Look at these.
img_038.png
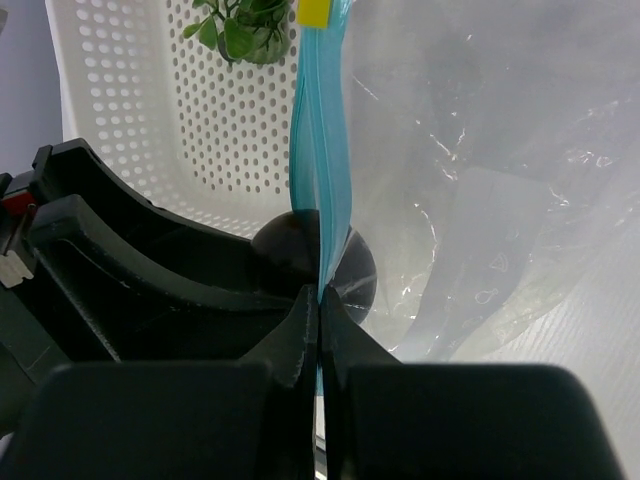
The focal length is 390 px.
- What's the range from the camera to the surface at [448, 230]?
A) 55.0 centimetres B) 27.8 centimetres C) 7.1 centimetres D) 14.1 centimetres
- B) 27.8 centimetres
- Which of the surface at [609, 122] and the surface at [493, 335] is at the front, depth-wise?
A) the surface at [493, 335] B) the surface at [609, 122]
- B) the surface at [609, 122]
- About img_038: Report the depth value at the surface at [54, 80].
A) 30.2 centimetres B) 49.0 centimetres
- B) 49.0 centimetres
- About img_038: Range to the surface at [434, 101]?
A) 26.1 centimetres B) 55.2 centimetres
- A) 26.1 centimetres
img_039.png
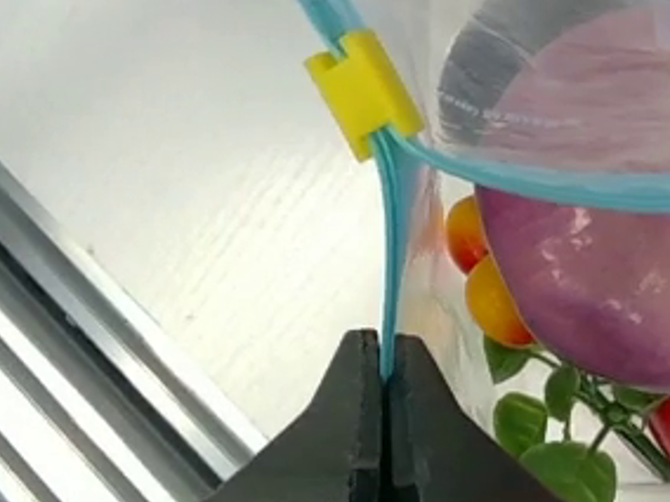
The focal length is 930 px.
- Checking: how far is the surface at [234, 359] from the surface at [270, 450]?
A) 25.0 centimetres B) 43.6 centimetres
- A) 25.0 centimetres
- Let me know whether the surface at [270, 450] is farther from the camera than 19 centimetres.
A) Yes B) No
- B) No
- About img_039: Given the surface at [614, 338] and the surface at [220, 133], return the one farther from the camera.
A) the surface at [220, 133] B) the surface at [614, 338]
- A) the surface at [220, 133]
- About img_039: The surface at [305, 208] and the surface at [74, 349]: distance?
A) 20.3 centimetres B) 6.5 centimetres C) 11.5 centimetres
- C) 11.5 centimetres
